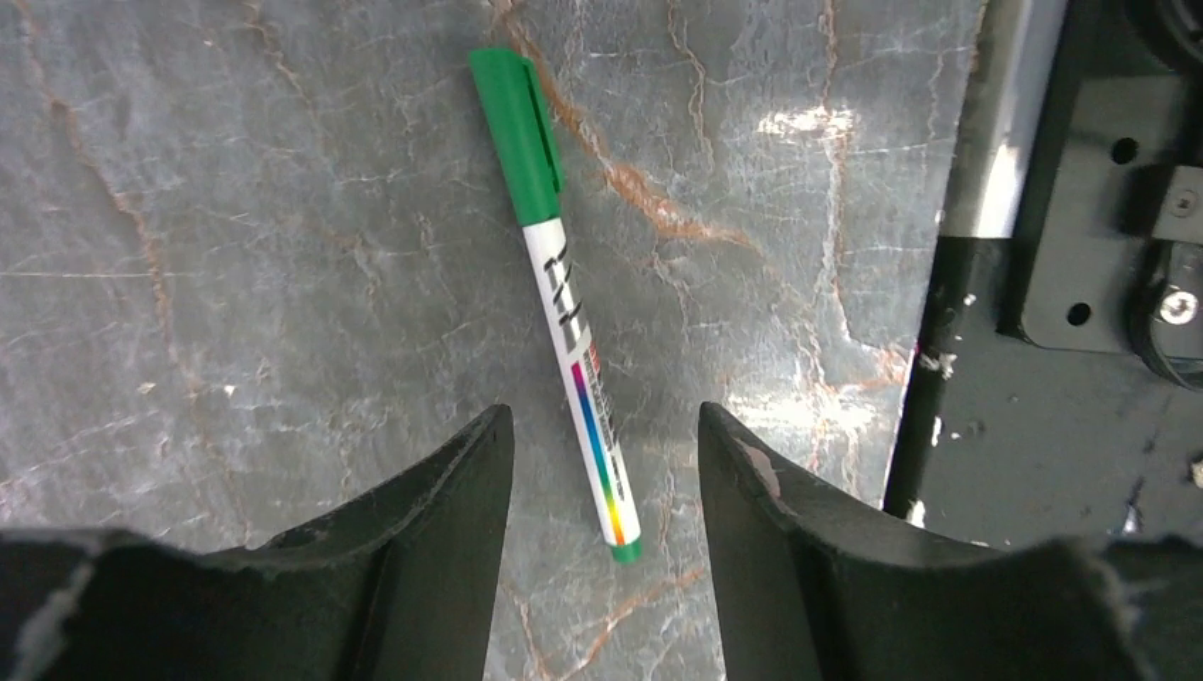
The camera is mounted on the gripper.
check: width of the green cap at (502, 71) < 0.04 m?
yep
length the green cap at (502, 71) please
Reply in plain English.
Looks like 0.040 m.
